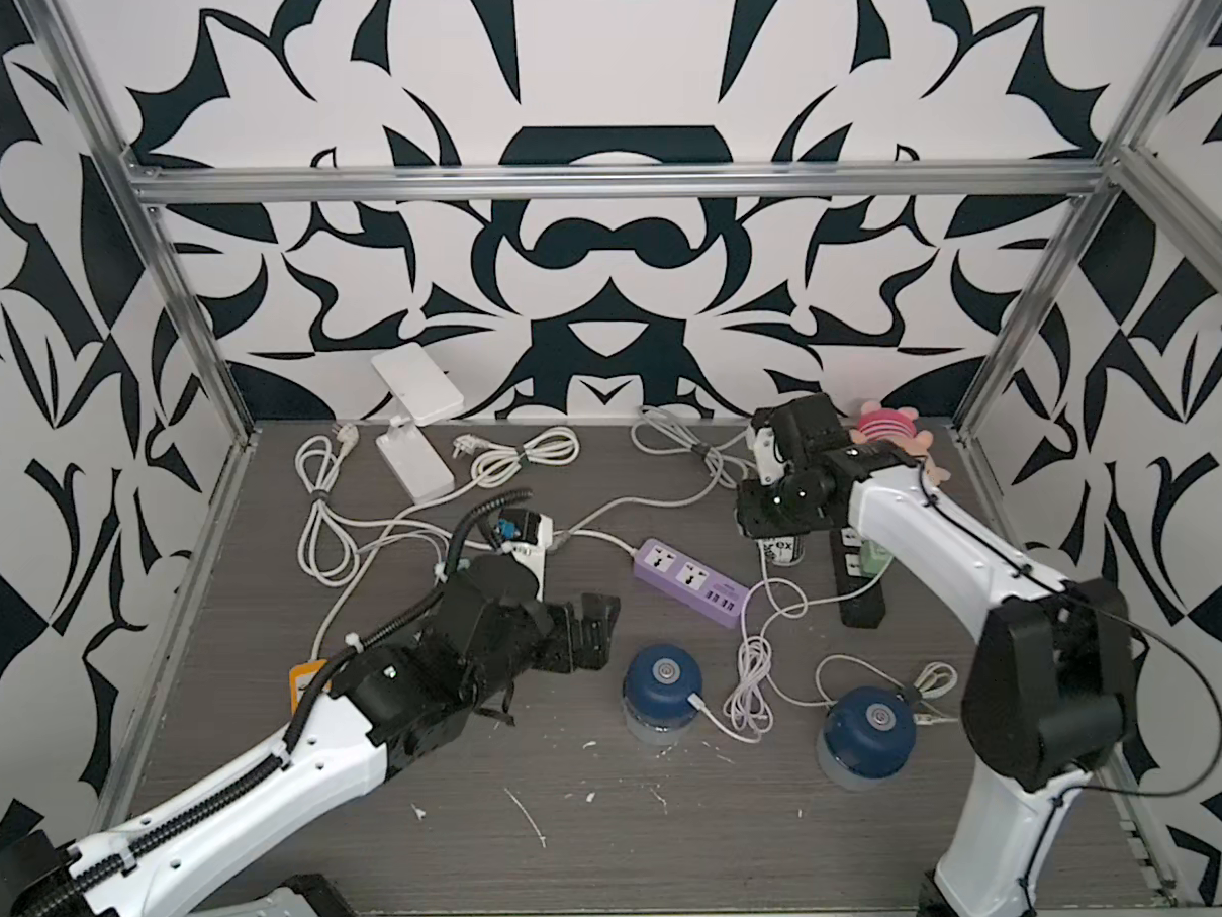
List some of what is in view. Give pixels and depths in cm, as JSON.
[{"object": "white folding desk lamp", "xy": [423, 395], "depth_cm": 91.3}]
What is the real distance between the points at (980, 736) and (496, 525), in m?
0.402
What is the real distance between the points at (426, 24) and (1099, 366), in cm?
90.4
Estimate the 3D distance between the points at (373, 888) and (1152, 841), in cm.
87.7
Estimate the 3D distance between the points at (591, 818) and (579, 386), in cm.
64.5
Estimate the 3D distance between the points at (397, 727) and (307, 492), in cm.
67.3
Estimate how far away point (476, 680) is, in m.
0.590
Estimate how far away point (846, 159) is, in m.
0.933
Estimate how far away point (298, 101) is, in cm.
87.5
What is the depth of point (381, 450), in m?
1.160
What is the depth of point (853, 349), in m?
1.165
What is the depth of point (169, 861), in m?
0.429
